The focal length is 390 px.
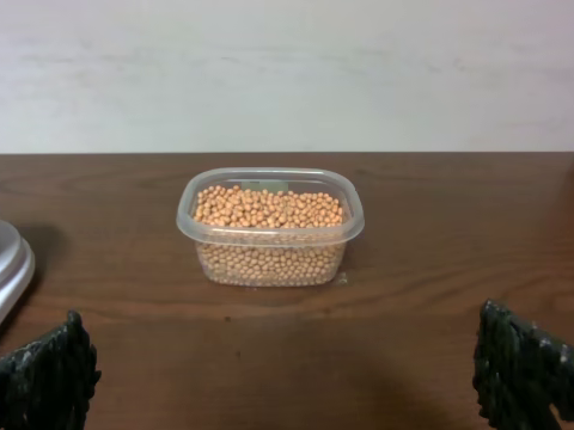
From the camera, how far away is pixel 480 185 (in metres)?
0.540

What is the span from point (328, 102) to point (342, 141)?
0.068 m

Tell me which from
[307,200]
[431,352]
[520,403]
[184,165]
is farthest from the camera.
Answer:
[184,165]

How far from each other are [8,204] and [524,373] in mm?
536

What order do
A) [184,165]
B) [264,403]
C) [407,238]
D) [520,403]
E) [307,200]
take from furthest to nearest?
[184,165], [407,238], [307,200], [264,403], [520,403]

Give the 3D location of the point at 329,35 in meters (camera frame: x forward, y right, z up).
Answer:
(0.527, 0.057, 0.245)

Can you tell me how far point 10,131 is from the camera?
0.550 m

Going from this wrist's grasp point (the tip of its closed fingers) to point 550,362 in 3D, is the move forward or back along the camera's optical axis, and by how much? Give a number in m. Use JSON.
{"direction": "back", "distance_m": 0.025}

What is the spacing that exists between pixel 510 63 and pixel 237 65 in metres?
0.398

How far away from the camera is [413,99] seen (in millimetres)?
586

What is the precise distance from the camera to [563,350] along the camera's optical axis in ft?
0.228

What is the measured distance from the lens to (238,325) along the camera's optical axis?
31.2cm

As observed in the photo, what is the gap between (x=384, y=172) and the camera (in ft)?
1.850

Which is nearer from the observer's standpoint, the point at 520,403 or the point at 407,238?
the point at 520,403

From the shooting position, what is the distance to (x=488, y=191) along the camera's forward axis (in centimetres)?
52.4

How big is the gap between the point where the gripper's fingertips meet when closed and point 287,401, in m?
0.186

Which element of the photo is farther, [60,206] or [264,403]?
[60,206]

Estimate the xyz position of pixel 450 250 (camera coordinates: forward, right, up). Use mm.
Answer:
(410, 170, -37)

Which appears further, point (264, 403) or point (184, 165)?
point (184, 165)

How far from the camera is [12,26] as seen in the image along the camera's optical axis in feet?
1.576

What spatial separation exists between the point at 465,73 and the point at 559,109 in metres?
0.176

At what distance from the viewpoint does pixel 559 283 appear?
0.370 m

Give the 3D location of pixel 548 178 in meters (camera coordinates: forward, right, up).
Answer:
(0.567, 0.376, 0.053)

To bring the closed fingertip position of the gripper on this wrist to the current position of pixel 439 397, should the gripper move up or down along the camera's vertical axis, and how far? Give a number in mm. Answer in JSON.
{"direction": "down", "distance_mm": 89}

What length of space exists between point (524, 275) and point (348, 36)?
36.8 centimetres

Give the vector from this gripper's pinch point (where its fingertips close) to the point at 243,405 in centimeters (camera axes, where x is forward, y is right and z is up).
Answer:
(15.9, -2.6, -9.1)

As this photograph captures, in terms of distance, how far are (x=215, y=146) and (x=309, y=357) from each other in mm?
392
